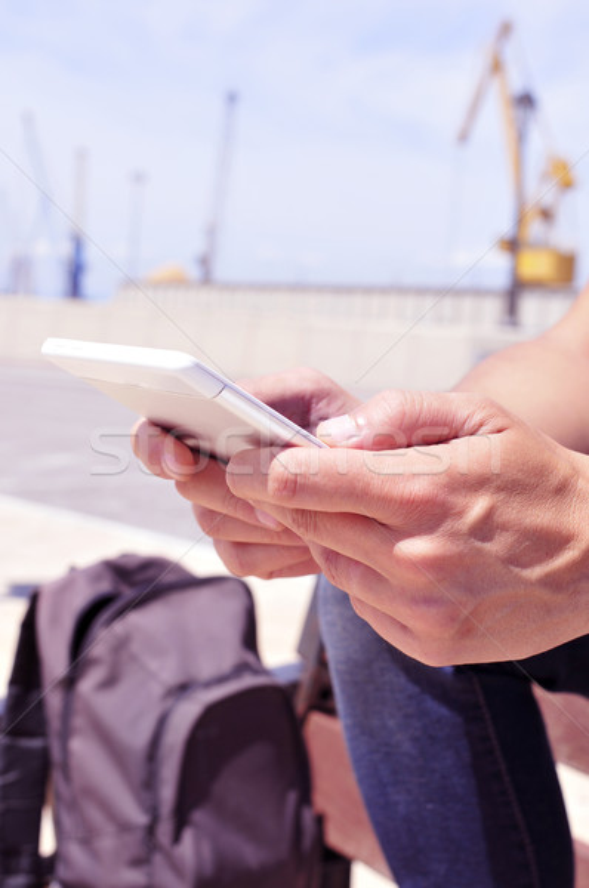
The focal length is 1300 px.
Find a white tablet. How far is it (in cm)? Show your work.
Position in the image: (178, 395)
Edge pixels: (45, 342), (323, 446)
Span in pixels = √((323 - 45)² + (446 - 342)²) = 297 px
Real span ≈ 13.0 cm
Distance = focal length · real span / span in pixels = 1300 · 13.0 / 297 = 56.9 cm
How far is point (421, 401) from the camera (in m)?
0.569
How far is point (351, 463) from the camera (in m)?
0.554
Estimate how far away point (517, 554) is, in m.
0.566
